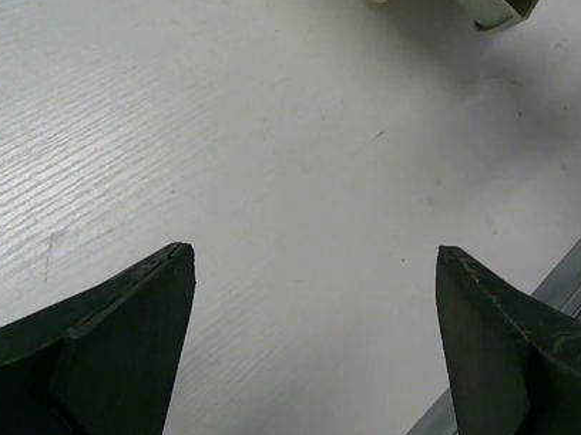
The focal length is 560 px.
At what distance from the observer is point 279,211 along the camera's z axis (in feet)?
1.086

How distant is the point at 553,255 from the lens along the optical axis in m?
0.404

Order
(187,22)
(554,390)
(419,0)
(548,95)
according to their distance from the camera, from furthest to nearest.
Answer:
(548,95), (419,0), (187,22), (554,390)

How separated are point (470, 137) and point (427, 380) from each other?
172mm

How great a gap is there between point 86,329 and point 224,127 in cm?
24.7

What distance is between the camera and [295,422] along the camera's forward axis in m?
0.313

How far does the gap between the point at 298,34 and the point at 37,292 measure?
213 mm

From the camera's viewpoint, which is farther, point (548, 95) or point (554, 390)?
point (548, 95)

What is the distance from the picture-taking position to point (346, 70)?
36.4cm

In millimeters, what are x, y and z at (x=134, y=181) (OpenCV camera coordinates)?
(-82, -20, 304)

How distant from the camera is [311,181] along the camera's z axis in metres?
0.342

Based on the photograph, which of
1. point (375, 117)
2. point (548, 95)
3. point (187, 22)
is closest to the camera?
point (187, 22)

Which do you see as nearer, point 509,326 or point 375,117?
point 509,326

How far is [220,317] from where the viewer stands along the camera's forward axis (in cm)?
30.8

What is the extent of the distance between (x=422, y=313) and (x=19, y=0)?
0.957ft

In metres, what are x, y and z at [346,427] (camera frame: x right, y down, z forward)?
(0.033, 0.121, 0.324)

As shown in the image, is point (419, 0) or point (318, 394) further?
point (419, 0)

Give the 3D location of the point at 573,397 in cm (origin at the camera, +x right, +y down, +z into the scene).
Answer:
(3.2, 2.1, 6.2)

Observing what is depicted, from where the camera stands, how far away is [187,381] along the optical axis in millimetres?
297

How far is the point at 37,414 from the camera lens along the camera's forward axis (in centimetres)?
7.6

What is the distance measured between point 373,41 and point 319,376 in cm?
22.1

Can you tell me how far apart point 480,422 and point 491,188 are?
316mm

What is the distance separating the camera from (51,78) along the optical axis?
29.7cm
